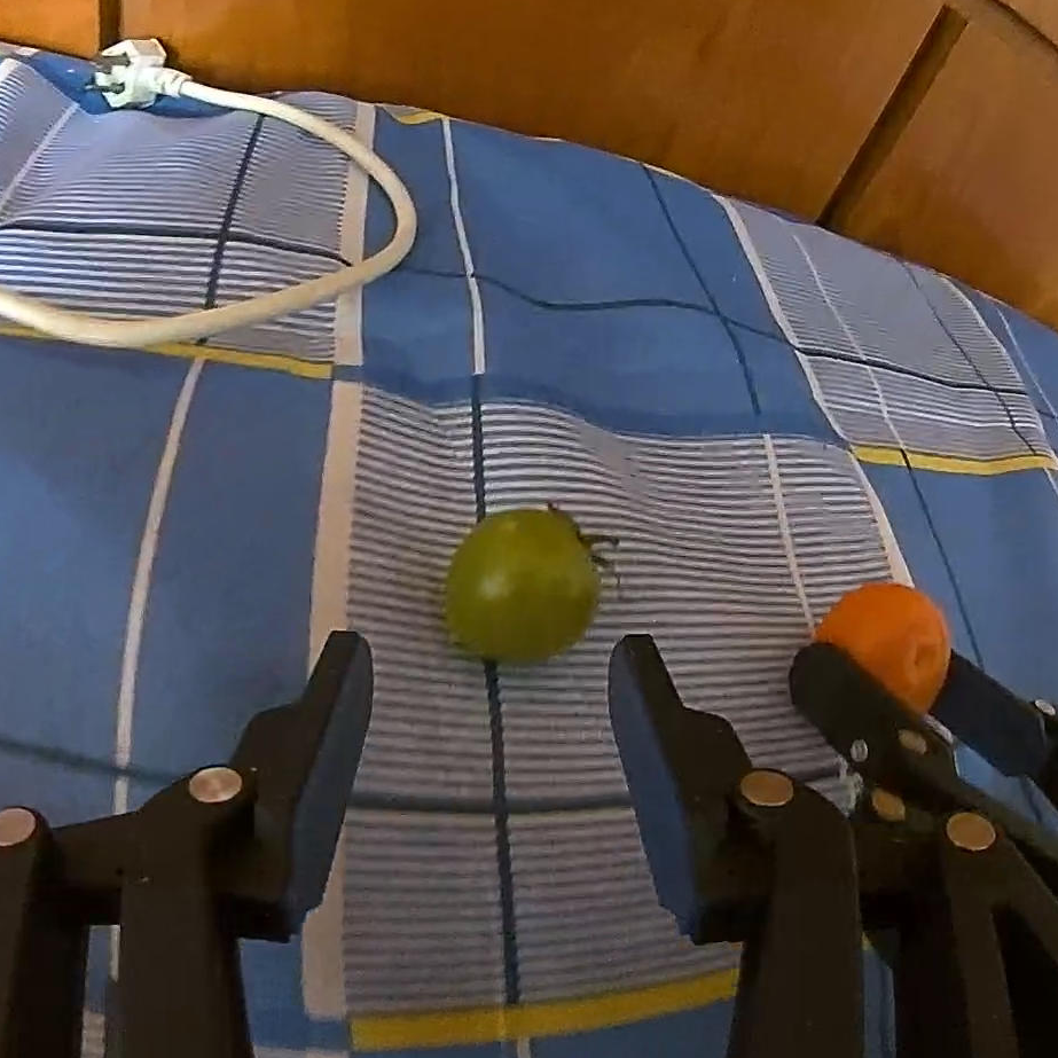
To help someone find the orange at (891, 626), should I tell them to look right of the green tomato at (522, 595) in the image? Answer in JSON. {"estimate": "yes"}
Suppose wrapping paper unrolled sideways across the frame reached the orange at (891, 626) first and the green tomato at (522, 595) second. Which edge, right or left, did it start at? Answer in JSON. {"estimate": "right"}
